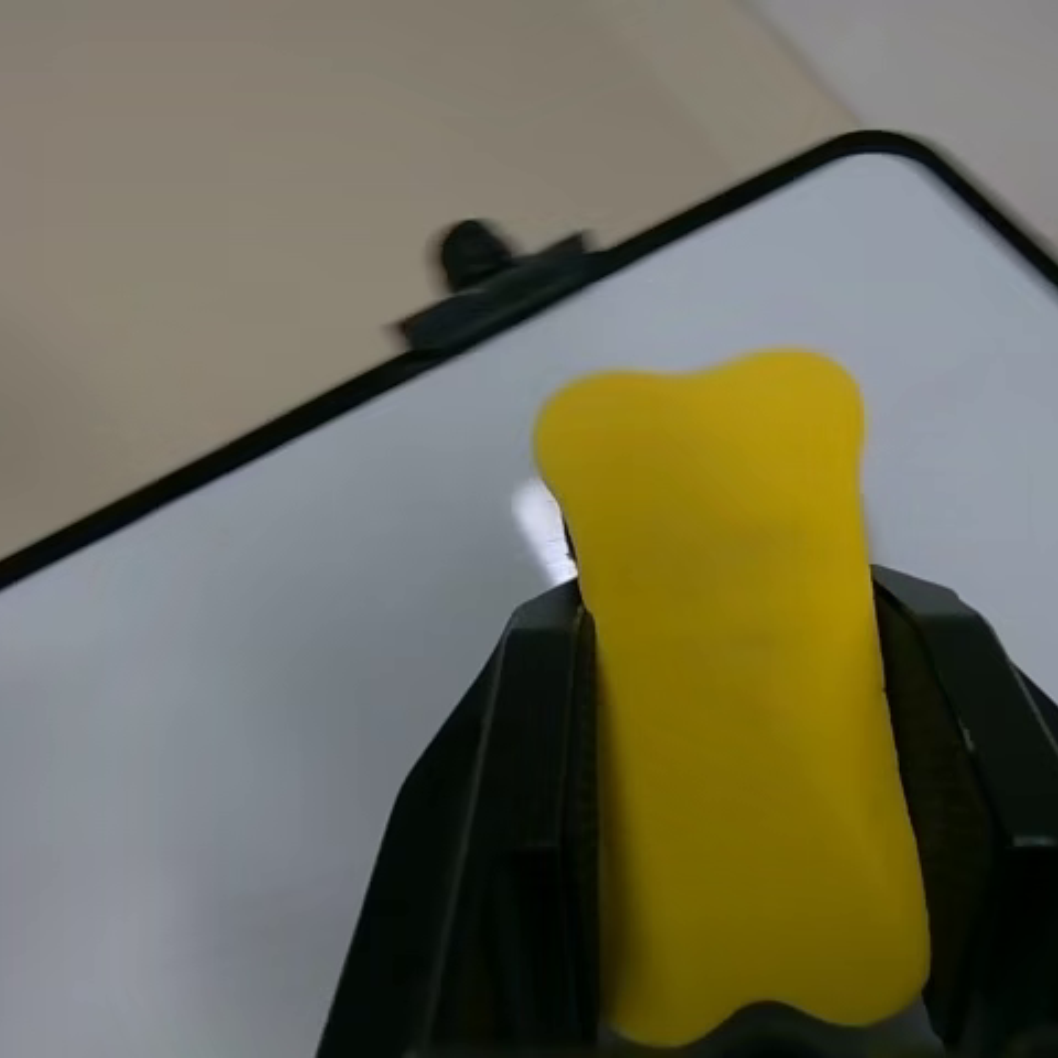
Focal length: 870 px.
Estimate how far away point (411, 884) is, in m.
0.060
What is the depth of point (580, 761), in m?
0.071
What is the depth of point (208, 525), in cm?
10.7
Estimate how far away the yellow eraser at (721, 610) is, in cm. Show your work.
Actual span ≈ 6.1 cm
Edges: (693, 373), (769, 999)
Apparent span = √((769 − 693)² + (999 − 373)²) = 631 px
Distance = focal length × actual span ÷ apparent span = 870 × 6.1 ÷ 631 = 8.4 cm
